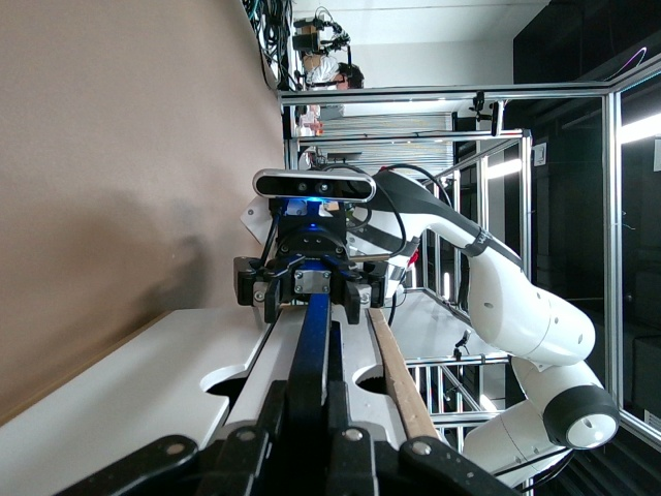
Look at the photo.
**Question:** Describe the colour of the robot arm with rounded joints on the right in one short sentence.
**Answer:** The robot arm is white with dark grey parts.

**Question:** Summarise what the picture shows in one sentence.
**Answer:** A white robot arm and a black mechanism with a camera bar mounted on it stand near a metal frame, with white panels and a wooden strip nearby.

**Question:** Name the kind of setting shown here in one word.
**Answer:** Lab

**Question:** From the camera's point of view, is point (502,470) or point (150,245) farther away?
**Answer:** point (502,470)

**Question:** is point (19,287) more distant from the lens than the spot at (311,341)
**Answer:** Yep.

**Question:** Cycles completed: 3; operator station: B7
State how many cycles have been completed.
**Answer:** 3 cycles

